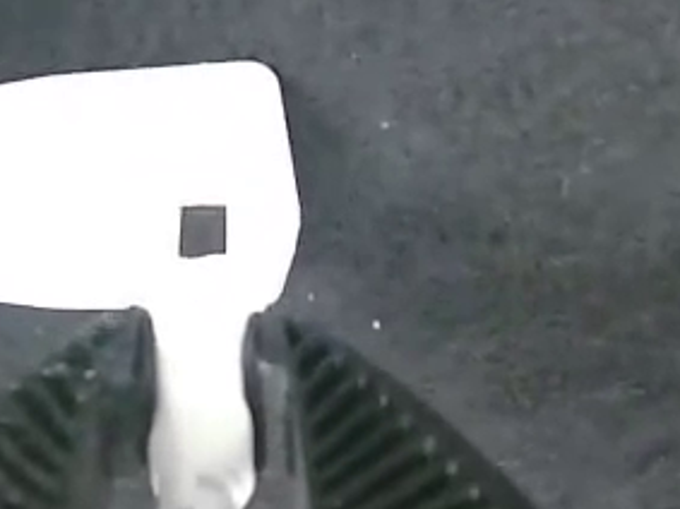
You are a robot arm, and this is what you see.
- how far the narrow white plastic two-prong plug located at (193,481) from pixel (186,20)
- 6.4 cm.
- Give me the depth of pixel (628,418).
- 18.8 cm.
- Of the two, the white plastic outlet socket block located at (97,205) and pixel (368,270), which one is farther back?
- Pixel (368,270).
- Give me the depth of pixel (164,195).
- 13.9 cm.
